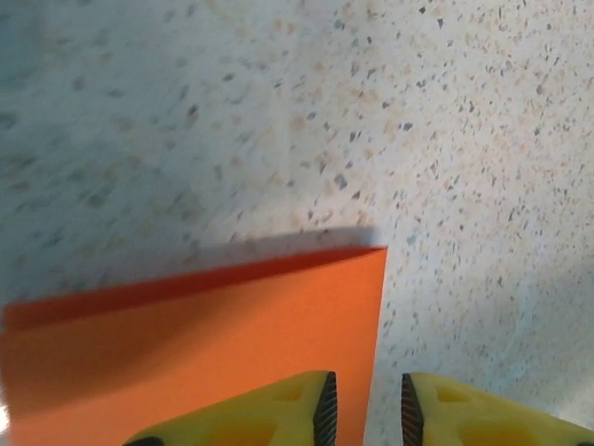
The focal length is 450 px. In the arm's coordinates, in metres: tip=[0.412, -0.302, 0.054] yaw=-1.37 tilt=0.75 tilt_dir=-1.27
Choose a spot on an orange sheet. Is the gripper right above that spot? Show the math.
Orange sheet: pixel (96, 370)
Spot straight below the gripper: (277, 318)
Gap right in the picture ≈ -0.042 m
Gap up in the picture ≈ 0.005 m (measured parallel to the ground, though from here the point appears below the landing spot)
Picture right, in the arm's axes = (cos(yaw), sin(yaw)) = (cos(-1.37), sin(-1.37)) = (0.199, -0.980)
Picture up, in the arm's axes = (-sin(yaw), cos(yaw)) = (0.980, 0.199)
Move = gap right * picture right + gap up * picture up = -0.042 * (0.199, -0.980) + 0.005 * (0.980, 0.199) = (-0.003, 0.042) m
Goal = tip + move = (0.412, -0.302) + (-0.003, 0.042) = (0.409, -0.260) m
Distance to move = sqrt((-0.003)^2 + 0.042^2) = 0.042 m
Lined up (within 0.02 m)? 0.042 >= 0.02, so no
